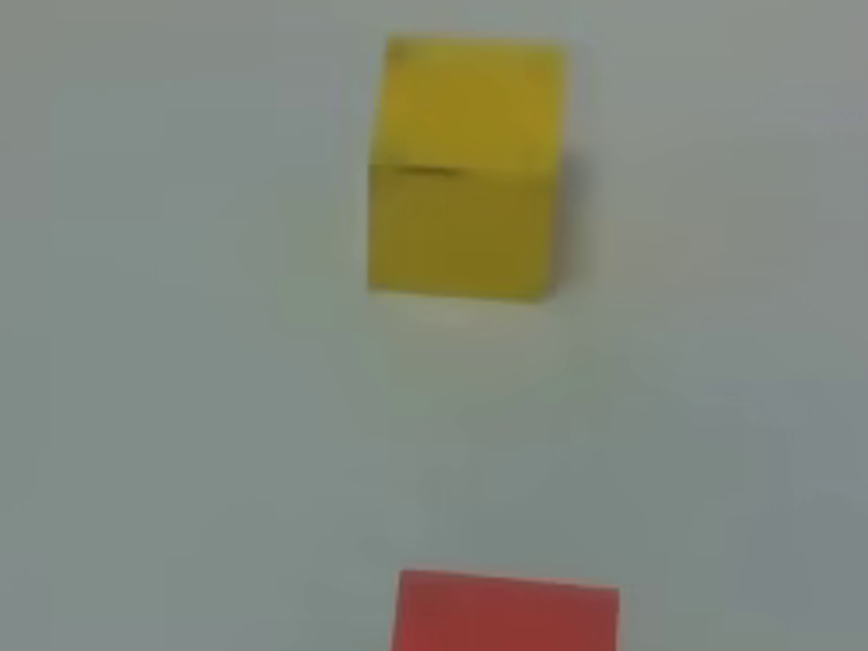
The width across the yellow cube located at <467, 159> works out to 0.040 m.
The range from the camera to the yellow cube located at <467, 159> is 0.451 m.
